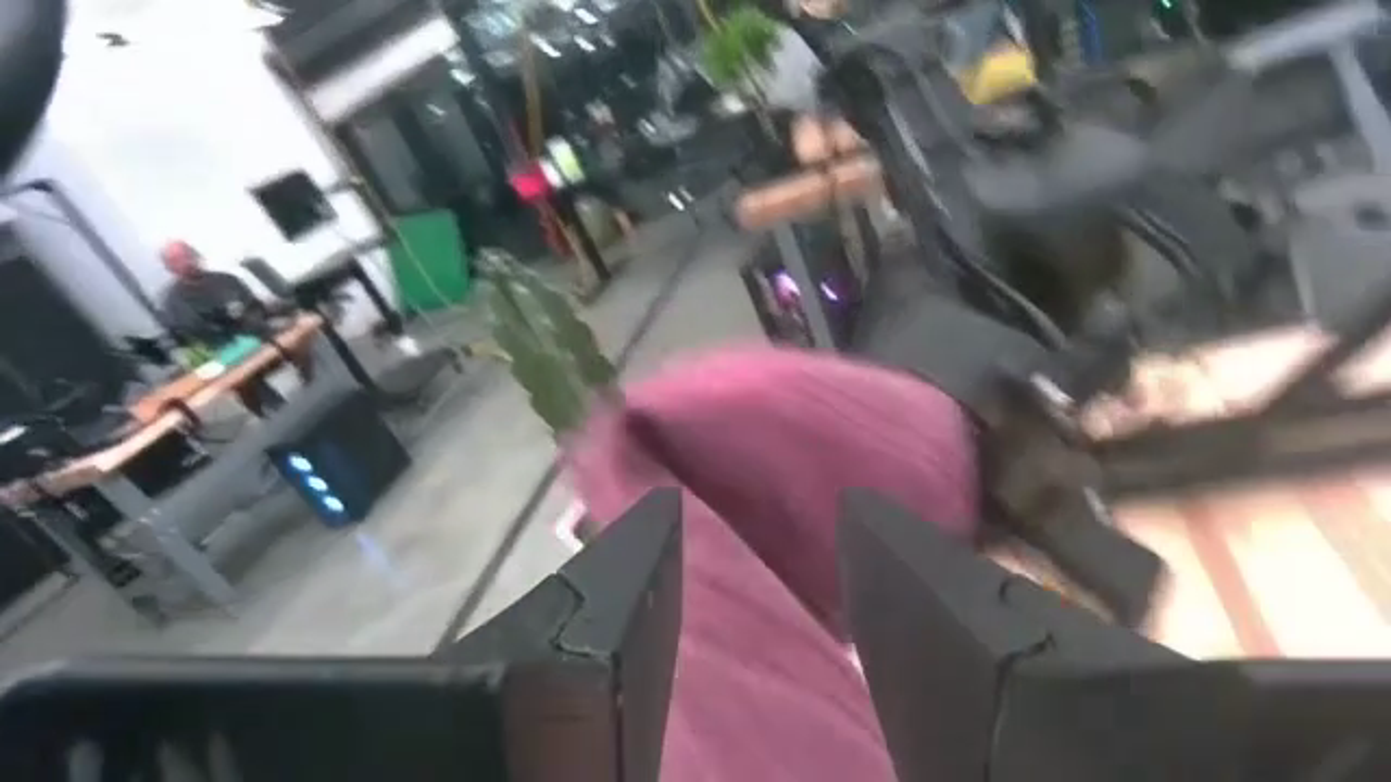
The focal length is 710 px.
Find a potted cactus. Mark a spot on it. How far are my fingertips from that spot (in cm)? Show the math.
Where the fingertips would meet: at (765, 521), depth ≈ 11.0 cm
Potted cactus: at (561, 370), depth ≈ 50.0 cm
Forward = object depth − fingertip depth = 50.0 − 11.0 = 39.0 cm
Right of the fingertips ≈ -10.8 cm
Down from the fingertips ≈ -3.9 cm
Total distance = √(forward² + right² + down²) = √(39.0² + (-10.8)² + (-3.9)²) = 40.7 cm
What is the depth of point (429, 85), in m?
4.700
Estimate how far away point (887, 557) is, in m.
0.084
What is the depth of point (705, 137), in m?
4.496
